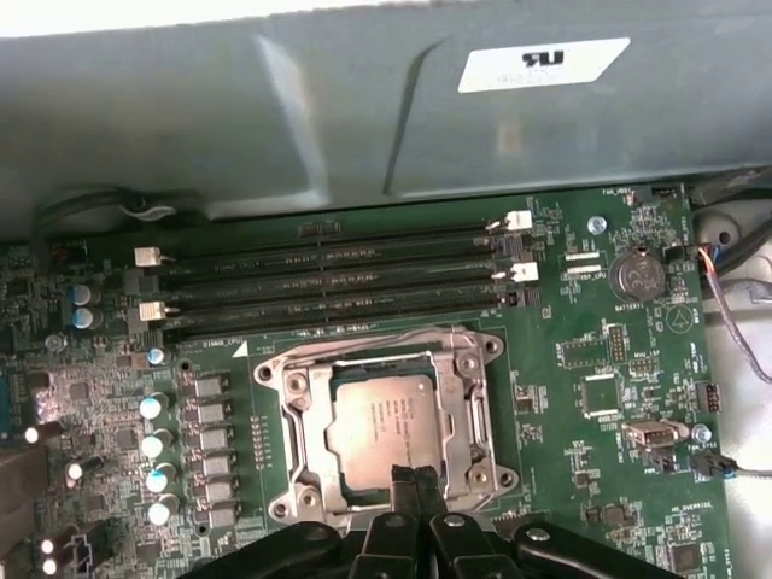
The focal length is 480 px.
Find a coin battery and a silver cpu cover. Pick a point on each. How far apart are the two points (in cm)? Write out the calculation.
Coin battery: at (636, 275), depth ≈ 20.0 cm
Silver cpu cover: at (303, 416), depth ≈ 18.9 cm
Offset in the image plane ≈ 14.9 cm
Depth offset = 20.0 − 18.9 = 1.1 cm
Total distance = √(offset in the image plane² + depth offset²) = √(14.9² + 1.1²) = 14.9 cm
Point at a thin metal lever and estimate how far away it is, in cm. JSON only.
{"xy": [376, 358], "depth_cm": 19.0}
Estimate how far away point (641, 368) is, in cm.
20.5
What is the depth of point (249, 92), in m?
0.099
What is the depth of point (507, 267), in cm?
19.3
